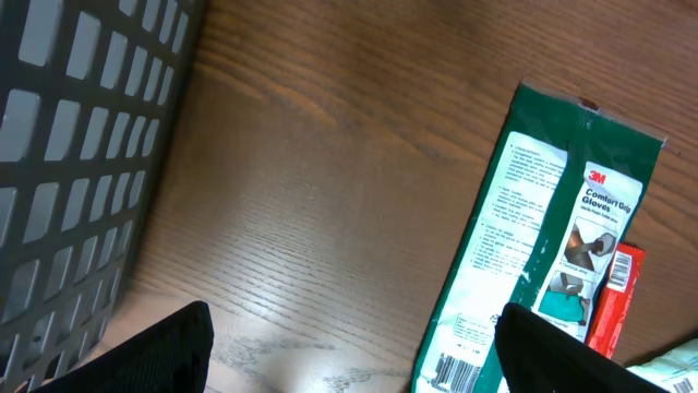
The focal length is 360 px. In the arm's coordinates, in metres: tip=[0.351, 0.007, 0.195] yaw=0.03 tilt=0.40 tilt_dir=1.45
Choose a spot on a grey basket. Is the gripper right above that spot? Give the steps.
Grey basket: pixel (95, 54)
Going straight down, the gripper lands at: (335, 221)
Gap right in the picture ≈ -0.107 m
Gap up in the picture ≈ 0.090 m
Picture right, in the arm's axes = (cos(yaw), sin(yaw)) = (cos(0.03), sin(0.03)) = (1.000, 0.030)
Picture up, in the arm's axes = (-sin(yaw), cos(yaw)) = (-0.030, 1.000)
Move = gap right × picture right + gap up × picture up = -0.107 × (1.000, 0.030) + 0.090 × (-0.030, 1.000) = (-0.110, 0.087) m
Target = tip + move = (0.351, 0.007) + (-0.110, 0.087) = (0.241, 0.094) m
Distance to move = √((-0.110)² + 0.087²) = 0.140 m
Lined up (within 0.02 m)? 0.140 ≥ 0.02, so no
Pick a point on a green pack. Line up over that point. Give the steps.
Green pack: pixel (568, 175)
Going straight down, the gripper lands at: (335, 221)
Gap right in the picture ≈ 0.191 m
Gap up in the picture ≈ 0.040 m
Picture right, in the arm's axes = (cos(yaw), sin(yaw)) = (cos(0.03), sin(0.03)) = (1.000, 0.030)
Picture up, in the arm's axes = (-sin(yaw), cos(yaw)) = (-0.030, 1.000)
Move = gap right × picture right + gap up × picture up = 0.191 × (1.000, 0.030) + 0.040 × (-0.030, 1.000) = (0.190, 0.046) m
Target = tip + move = (0.351, 0.007) + (0.190, 0.046) = (0.541, 0.053) m
Distance to move = √(0.190² + 0.046²) = 0.195 m
Already lined up (within 0.02 m)? 0.195 ≥ 0.02, so no
